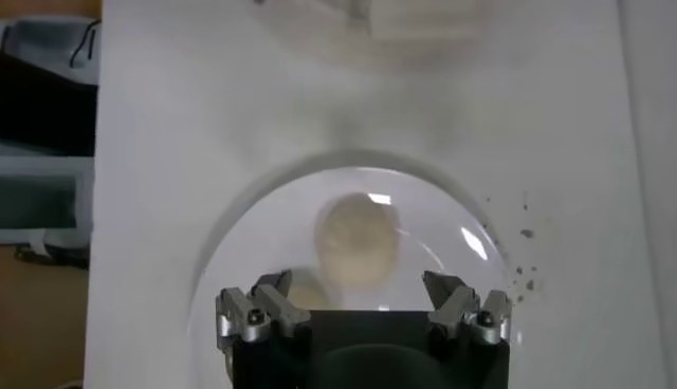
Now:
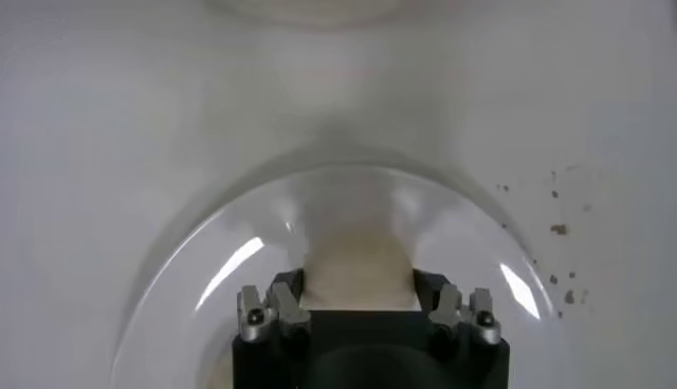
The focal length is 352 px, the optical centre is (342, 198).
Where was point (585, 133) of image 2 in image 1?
[553, 164]
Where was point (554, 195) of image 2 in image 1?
[525, 207]
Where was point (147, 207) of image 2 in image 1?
[227, 183]
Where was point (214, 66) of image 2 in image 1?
[284, 88]
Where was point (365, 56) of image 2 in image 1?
[393, 91]
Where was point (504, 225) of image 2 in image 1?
[485, 226]
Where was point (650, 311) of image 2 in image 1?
[591, 303]
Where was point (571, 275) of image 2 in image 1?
[533, 268]
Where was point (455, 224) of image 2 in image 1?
[448, 220]
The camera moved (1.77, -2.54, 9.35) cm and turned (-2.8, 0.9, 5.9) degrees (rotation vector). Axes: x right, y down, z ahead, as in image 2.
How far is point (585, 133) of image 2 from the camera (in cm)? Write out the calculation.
In image 1: (553, 164)
Lens distortion: small
Corrected for the turn = (553, 164) rotated by (2.8, -0.9, -5.9) degrees = (542, 126)
Shift in x = 542 − 585 = -43 px
Pixels from centre = 542 − 342 = 200 px
Depth = (focal length × move right − pixels from centre × move ahead) ÷ shift = (352 × 1.77 − 200 × 9.35) ÷ (-43) = (623.04 − 1870) ÷ (-43) = -1246.96 ÷ (-43) = 29.0 cm
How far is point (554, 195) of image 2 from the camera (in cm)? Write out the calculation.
In image 1: (525, 207)
Lens distortion: small
Corrected for the turn = (525, 207) rotated by (2.8, -0.9, -5.9) degrees = (517, 171)
Shift in x = 517 − 554 = -37 px
Pixels from centre = 517 − 342 = 175 px
Depth = (focal length × move right − pixels from centre × move ahead) ÷ shift = (352 × 1.77 − 175 × 9.35) ÷ (-37) = (623.04 − 1636.25) ÷ (-37) = -1013.21 ÷ (-37) = 27.4 cm
